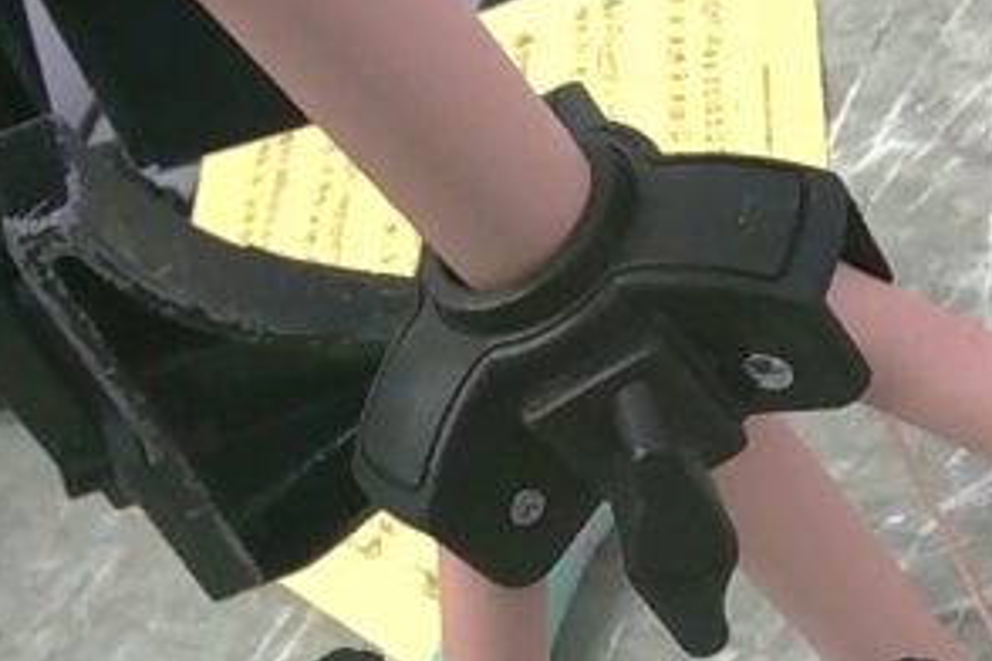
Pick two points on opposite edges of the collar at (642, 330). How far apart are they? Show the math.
Physical size: about 5.1 cm
Edge pixels: (537, 579), (716, 157)
Size in the image = sqrt((716 - 537)^2 + (579 - 157)^2) = 458 px
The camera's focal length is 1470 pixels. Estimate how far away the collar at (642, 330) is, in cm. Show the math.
Depth = focal length * physical size / size in the image = 1470 * 5.1 / 458 = 16.4 cm
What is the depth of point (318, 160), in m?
0.635
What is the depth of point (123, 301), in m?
0.200
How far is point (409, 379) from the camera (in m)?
0.161
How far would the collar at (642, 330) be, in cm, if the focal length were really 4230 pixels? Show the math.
Depth = focal length * physical size / size in the image = 4230 * 5.1 / 458 = 47.1 cm
